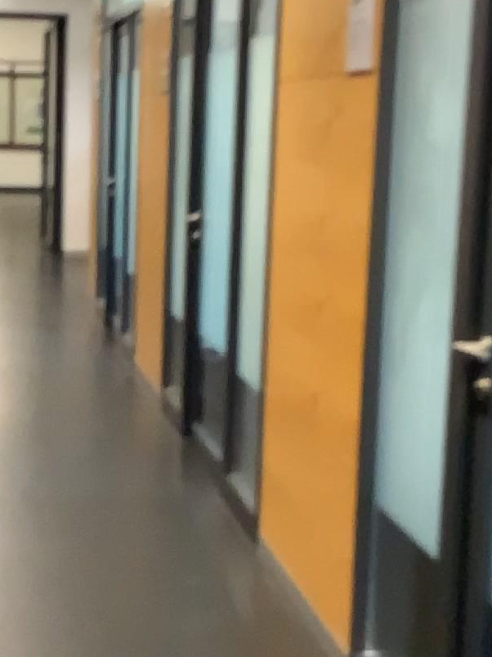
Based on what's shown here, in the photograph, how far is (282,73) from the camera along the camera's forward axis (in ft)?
12.3

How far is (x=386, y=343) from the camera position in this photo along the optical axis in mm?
3224

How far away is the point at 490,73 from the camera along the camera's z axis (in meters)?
2.56

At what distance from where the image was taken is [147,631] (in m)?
3.79

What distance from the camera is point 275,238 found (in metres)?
3.95

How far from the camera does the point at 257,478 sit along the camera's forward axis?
441 centimetres

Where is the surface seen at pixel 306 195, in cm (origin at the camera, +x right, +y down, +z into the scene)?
(17, -37, 371)

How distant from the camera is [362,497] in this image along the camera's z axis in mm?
3383

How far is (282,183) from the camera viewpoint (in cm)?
386

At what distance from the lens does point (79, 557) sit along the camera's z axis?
14.3 feet
